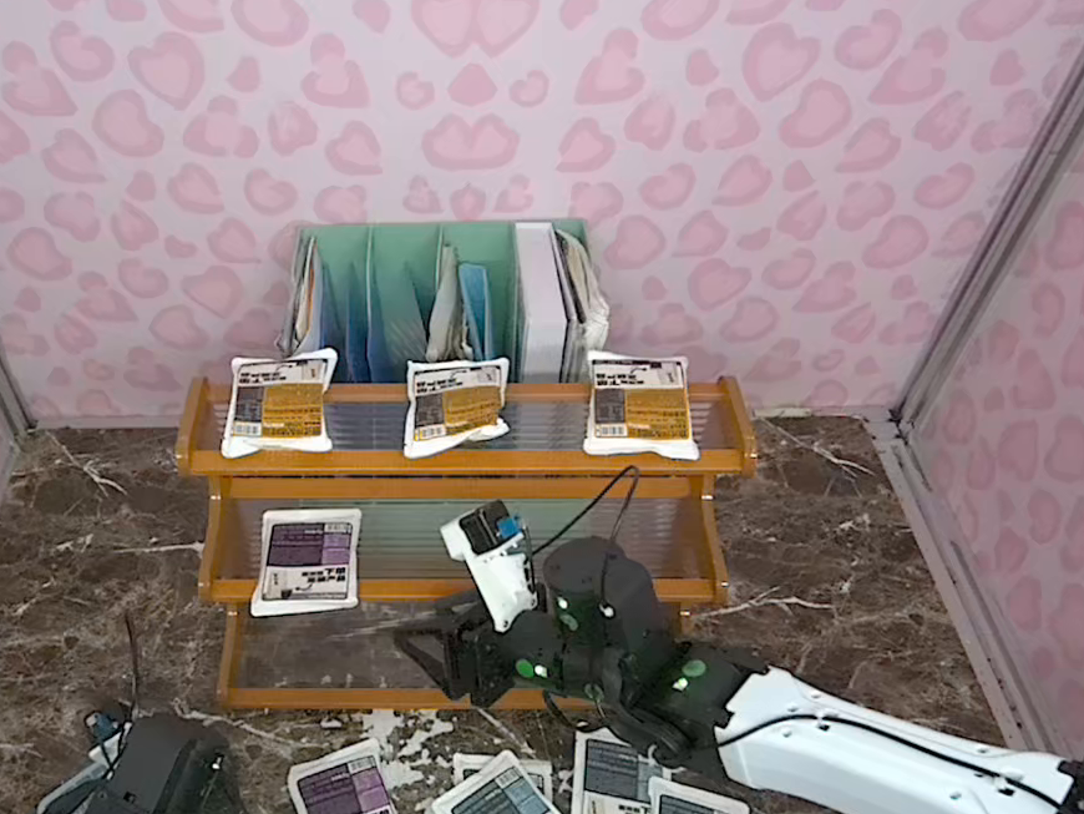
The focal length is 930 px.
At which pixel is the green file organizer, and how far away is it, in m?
(530, 296), 0.976 m
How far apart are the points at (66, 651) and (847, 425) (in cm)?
101.1
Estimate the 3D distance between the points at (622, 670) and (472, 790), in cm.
32.3
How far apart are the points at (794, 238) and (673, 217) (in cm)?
14.9
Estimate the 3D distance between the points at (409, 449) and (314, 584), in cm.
17.1
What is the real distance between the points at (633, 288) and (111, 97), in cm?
62.2
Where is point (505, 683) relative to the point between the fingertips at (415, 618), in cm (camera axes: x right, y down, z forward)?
7.0, 4.2, -6.4
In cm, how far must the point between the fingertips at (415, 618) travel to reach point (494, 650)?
10.4
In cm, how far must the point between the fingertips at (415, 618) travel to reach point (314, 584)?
12.4
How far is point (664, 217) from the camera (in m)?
1.06
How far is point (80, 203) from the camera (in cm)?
103.7
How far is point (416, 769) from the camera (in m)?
0.93
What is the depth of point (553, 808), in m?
0.88
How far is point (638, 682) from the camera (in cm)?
63.0
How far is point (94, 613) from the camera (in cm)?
105.3
